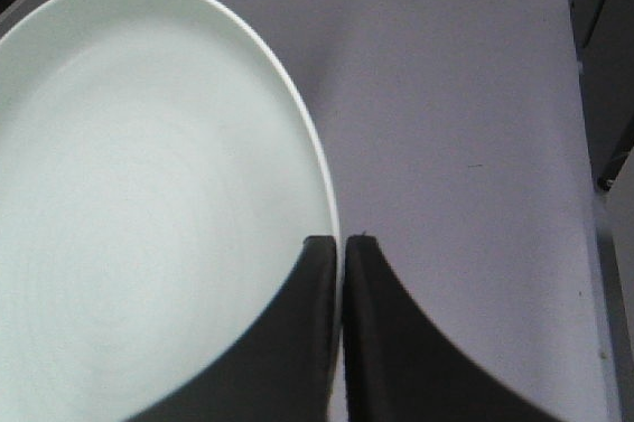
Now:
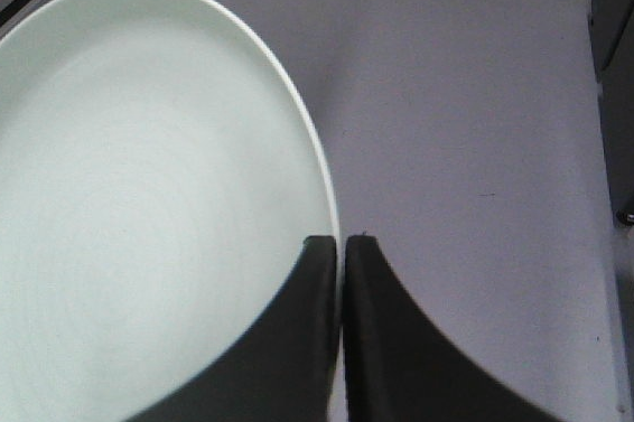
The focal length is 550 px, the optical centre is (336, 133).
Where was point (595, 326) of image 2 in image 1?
[577, 282]
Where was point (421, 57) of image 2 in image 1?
[410, 41]
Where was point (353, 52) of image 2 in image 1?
[344, 36]
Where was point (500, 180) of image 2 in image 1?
[487, 153]
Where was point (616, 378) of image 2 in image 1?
[597, 328]
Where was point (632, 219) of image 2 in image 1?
[609, 184]
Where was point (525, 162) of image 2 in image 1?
[511, 136]
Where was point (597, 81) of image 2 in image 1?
[578, 58]
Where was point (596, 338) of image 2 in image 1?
[578, 293]
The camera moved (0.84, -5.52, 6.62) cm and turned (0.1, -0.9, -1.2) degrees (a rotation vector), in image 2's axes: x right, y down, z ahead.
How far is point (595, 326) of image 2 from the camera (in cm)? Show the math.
In image 1: (577, 282)
Lens distortion: small
Corrected for the turn = (577, 282) rotated by (-0.1, 0.9, 1.2) degrees = (584, 289)
Disparity in y = 289 − 326 = -37 px
Pixels from centre = 289 − 133 = 156 px
Depth = (focal length × move down − pixels from centre × move ahead) / disparity = (550 × (-5.52) − 156 × 6.62) / (-37) = (-3036 − 1032.72) / (-37) = -4068.72 / (-37) = 110.0 cm
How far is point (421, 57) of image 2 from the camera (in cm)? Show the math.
In image 1: (410, 41)
Lens distortion: small
Corrected for the turn = (410, 41) rotated by (-0.1, 0.9, 1.2) degrees = (421, 43)
Disparity in y = 43 − 57 = -14 px
Pixels from centre = 43 − 133 = -90 px
Depth = (focal length × move down − pixels from centre × move ahead) / disparity = (550 × (-5.52) − (-90) × 6.62) / (-14) = (-3036 − (-595.8)) / (-14) = -2440.2 / (-14) = 174.3 cm
